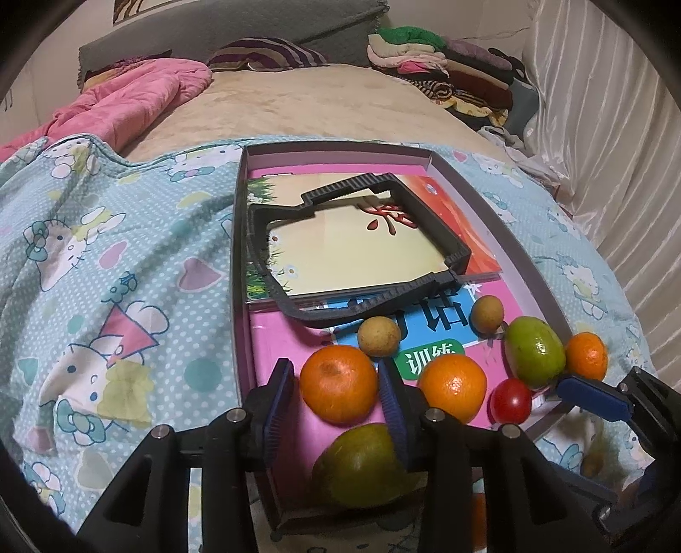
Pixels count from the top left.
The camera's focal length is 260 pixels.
Q: Does the spot at <440, 176> appear closer to the camera than the spot at <476, 322> in this picture?
A: no
Q: Which is nearer in depth, the spot at <247, 164> or the spot at <546, 185>? Tell me briefly.
A: the spot at <247, 164>
Q: closer one? the spot at <286, 494> / the spot at <356, 342>
Tell me briefly.
A: The spot at <286, 494> is in front.
Q: Estimate how far from the lens the spot at <299, 476> is. Tell me briefly.
A: Maybe 105 mm.
Q: How far is the spot at <440, 176> away from the spot at <299, 476>? Tell me briefly.
A: ~318 mm
Q: If you measured straight from the spot at <546, 185> to the spot at <356, 342> with a ruler, what would you get? Tell me briefly.
A: 1415 mm
Q: Can you measure the spot at <476, 322> to the spot at <286, 494>? Tell me briefly.
A: I get 156 mm.
